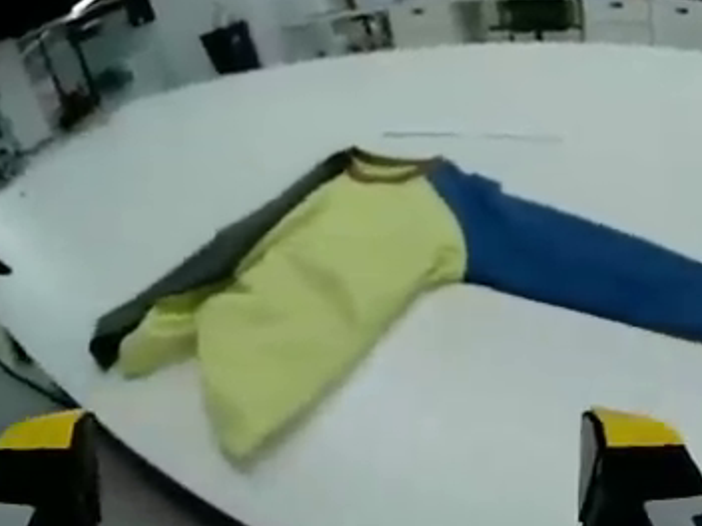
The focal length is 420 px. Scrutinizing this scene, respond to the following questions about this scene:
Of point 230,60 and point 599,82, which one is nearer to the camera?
point 599,82

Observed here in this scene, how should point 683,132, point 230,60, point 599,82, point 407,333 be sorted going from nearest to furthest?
1. point 407,333
2. point 683,132
3. point 599,82
4. point 230,60

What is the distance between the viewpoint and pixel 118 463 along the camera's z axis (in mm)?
316

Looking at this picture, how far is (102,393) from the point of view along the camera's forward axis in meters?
0.362

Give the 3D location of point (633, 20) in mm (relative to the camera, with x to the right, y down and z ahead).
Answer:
(1525, -1247, 1599)

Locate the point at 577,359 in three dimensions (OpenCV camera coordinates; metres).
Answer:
(0.168, 0.075, 0.278)

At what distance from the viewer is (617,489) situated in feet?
0.220

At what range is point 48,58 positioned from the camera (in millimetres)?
4022

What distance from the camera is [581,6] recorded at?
171.8cm

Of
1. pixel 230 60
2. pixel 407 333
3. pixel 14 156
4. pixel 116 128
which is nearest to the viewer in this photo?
pixel 407 333

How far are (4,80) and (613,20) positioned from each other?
6.190 m

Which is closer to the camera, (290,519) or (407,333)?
(290,519)

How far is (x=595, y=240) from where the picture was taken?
36.0 centimetres

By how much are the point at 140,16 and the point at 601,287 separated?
3956 millimetres

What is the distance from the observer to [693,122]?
47.8 cm

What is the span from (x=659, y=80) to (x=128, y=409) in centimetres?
99.6

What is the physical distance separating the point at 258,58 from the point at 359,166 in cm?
262.4

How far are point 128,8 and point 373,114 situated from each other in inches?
140.91

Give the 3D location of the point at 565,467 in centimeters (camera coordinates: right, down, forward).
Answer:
(13.6, 13.2, 22.1)

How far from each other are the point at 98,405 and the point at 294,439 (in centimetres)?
21.5

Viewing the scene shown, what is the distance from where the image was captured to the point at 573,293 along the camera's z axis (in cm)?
32.1

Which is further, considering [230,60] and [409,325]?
[230,60]

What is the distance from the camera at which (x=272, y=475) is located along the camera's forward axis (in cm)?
26.9
